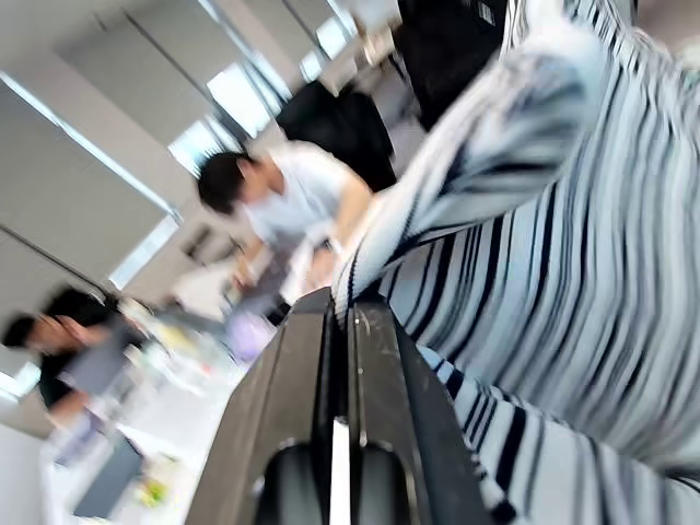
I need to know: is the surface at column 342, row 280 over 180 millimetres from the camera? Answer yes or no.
No
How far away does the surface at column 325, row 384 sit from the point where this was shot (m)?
0.062 metres
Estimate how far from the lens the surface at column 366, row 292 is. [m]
0.082 metres
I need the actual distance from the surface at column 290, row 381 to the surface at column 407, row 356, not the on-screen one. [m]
0.024 metres
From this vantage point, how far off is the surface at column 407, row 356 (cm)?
6.7 centimetres
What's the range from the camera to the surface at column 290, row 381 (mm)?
62 millimetres
